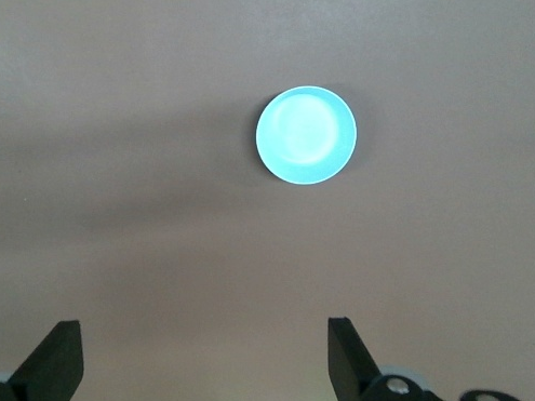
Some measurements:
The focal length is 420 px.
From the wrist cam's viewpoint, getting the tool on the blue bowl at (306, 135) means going up.
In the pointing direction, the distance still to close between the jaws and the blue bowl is 37.7 cm.
